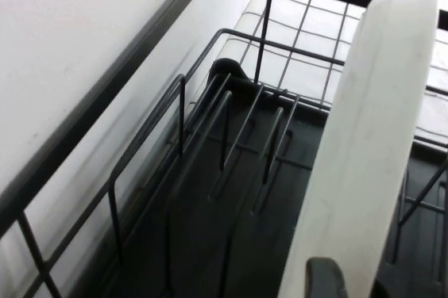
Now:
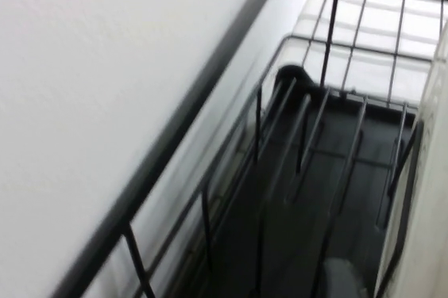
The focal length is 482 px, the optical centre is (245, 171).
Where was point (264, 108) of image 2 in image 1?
[195, 101]
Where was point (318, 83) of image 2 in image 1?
[252, 80]
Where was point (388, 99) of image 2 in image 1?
[320, 102]
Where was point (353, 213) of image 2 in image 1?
[273, 212]
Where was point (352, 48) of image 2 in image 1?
[291, 49]
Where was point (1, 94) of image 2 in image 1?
out of view
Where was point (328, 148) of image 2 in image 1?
[256, 146]
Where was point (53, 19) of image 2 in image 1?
out of view
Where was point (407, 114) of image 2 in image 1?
hidden
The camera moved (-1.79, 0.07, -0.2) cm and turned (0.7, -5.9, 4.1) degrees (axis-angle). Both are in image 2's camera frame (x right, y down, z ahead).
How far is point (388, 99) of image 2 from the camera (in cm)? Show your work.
Same point in image 1: (320, 102)
Lens distortion: small
Without the rotation = (320, 102) rotated by (-0.7, 5.9, -4.1) degrees = (367, 100)
Parallax in x = 367 - 388 = -21 px
Pixels from centre = 367 - 245 = 122 px
Depth = (focal length · move right - pixels from centre · move ahead) / parallax = (482 · (-1.79) - 122 · (-0.2)) / (-21) = (-862.78 - (-24.4)) / (-21) = -838.38 / (-21) = 39.9 cm
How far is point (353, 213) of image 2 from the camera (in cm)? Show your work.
Same point in image 1: (273, 212)
Lens distortion: small
Without the rotation = (273, 212) rotated by (-0.7, 5.9, -4.1) degrees = (326, 215)
Parallax in x = 326 - 353 = -27 px
Pixels from centre = 326 - 245 = 81 px
Depth = (focal length · move right - pixels from centre · move ahead) / parallax = (482 · (-1.79) - 81 · (-0.2)) / (-27) = (-862.78 - (-16.2)) / (-27) = -846.58 / (-27) = 31.4 cm
